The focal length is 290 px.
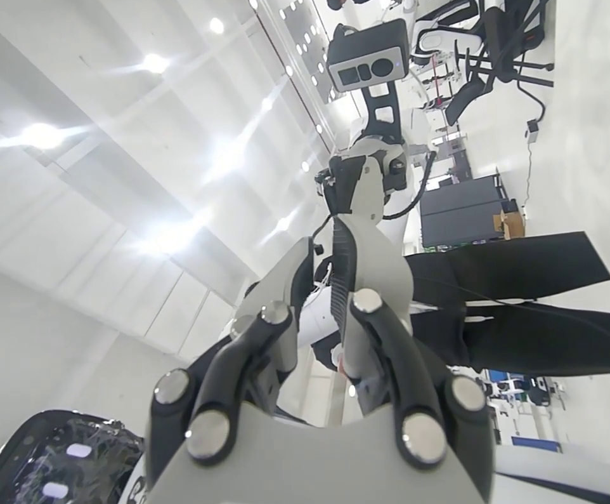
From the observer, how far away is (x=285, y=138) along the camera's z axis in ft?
18.629

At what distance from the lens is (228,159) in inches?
183.01

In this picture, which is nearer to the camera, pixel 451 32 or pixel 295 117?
pixel 451 32

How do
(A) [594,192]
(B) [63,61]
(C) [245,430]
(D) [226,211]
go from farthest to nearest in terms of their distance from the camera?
(D) [226,211] > (B) [63,61] > (A) [594,192] > (C) [245,430]

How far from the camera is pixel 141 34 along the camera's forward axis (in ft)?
12.212

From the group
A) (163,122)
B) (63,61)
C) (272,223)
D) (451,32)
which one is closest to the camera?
(451,32)

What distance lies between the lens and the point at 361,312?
0.082 metres

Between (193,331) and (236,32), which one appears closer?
(193,331)

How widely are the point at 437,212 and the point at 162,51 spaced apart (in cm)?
458.1

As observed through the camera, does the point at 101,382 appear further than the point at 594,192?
Yes

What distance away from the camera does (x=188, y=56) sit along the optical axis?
418.9 centimetres

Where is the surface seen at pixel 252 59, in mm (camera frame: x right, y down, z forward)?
(-967, -3572, 5050)

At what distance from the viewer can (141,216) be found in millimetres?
3794

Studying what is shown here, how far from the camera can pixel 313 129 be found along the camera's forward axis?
6.370m

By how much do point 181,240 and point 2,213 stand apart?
174.2cm

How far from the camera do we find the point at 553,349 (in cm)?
65.2

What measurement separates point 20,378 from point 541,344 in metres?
4.366

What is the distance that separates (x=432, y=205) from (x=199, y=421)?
4582 mm

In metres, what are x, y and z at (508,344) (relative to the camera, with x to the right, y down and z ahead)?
(0.517, 0.230, 0.703)

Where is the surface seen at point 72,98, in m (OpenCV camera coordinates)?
(-2.598, -1.744, 3.208)

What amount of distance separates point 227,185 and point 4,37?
271.4 centimetres

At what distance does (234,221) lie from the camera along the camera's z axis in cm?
471.2

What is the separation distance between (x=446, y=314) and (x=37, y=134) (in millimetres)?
4316
